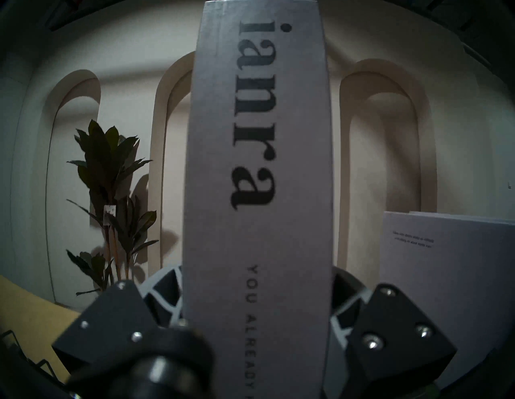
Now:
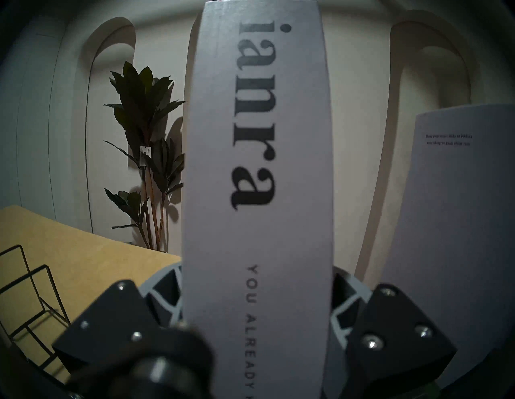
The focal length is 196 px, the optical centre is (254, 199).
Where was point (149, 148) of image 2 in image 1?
[113, 207]
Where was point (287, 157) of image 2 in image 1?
moved
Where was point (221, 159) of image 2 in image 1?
moved
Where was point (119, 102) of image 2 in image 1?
[83, 160]
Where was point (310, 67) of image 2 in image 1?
moved
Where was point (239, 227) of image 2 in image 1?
moved
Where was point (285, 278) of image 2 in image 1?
moved
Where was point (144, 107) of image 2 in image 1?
[109, 166]
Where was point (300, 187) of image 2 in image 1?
moved
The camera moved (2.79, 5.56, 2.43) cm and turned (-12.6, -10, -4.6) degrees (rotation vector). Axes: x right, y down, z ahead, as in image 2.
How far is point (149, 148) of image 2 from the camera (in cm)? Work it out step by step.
In image 1: (113, 207)
Lens distortion: too large to triangulate
Estimated depth: about 123.4 cm
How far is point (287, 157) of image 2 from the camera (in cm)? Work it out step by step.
In image 1: it moved, so can't triangulate
Estimated depth: about 6.1 cm
